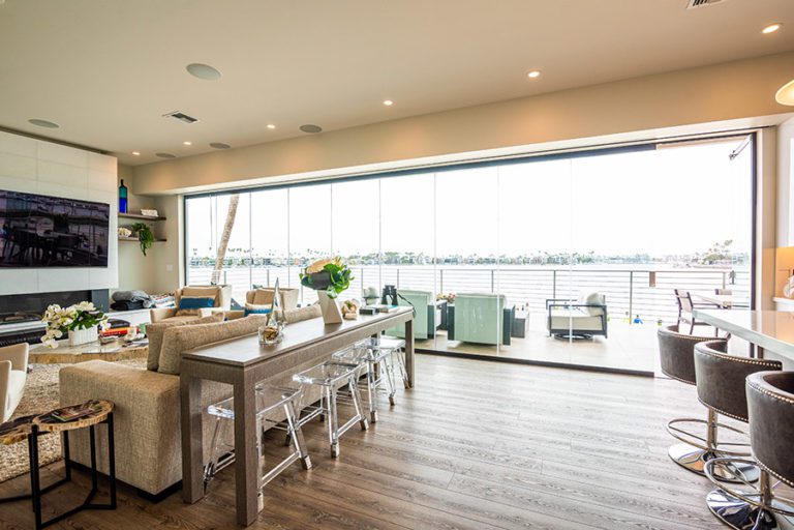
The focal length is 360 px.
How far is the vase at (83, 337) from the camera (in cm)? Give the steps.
Edges: (68, 339), (98, 333)
True span: about 34.1 cm
Span in pixels = sqrt((98 - 68)^2 + (339 - 333)^2) = 31 px
Depth = focal length * true span / span in pixels = 360 * 34.1 / 31 = 396.0 cm
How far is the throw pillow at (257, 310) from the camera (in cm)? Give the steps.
Edges: (244, 310), (271, 309)
True span: about 38.6 cm
Span in pixels = sqrt((271 - 244)^2 + (310 - 309)^2) = 27 px
Depth = focal length * true span / span in pixels = 360 * 38.6 / 27 = 514.7 cm
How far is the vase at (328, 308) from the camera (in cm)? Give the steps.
Edges: (323, 290), (332, 325)
True span: about 29.0 cm
Span in pixels = sqrt((332 - 323)^2 + (325 - 290)^2) = 36 px
Depth = focal length * true span / span in pixels = 360 * 29.0 / 36 = 290.0 cm
